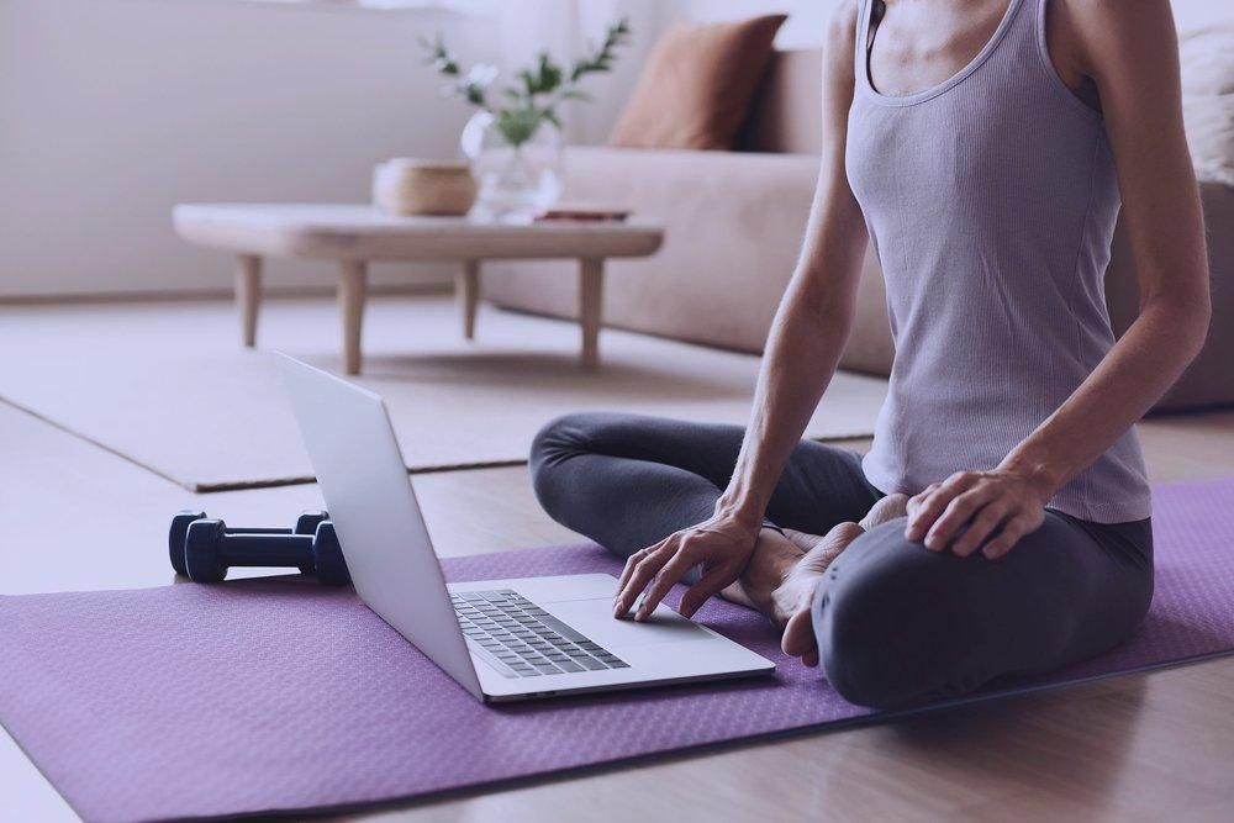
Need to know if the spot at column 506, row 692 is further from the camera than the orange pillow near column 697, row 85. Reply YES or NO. NO
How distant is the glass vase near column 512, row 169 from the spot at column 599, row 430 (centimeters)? ~201 cm
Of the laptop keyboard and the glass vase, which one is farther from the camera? the glass vase
